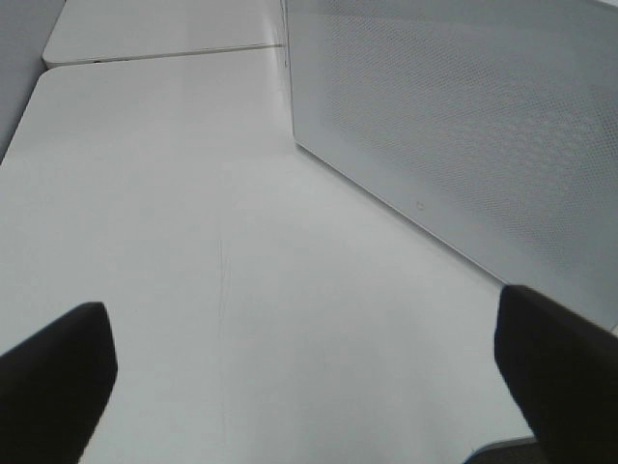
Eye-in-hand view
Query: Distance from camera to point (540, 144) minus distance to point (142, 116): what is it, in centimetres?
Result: Approximately -30.8 centimeters.
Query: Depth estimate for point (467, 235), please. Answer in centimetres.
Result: Approximately 42.5 centimeters.
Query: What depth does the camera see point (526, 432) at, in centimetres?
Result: Approximately 34.5 centimeters.
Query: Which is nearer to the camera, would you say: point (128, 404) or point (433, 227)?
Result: Point (128, 404).
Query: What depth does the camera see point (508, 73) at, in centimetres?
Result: Approximately 30.9 centimeters.
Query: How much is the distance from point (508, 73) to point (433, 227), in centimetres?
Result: Approximately 18.2 centimeters.
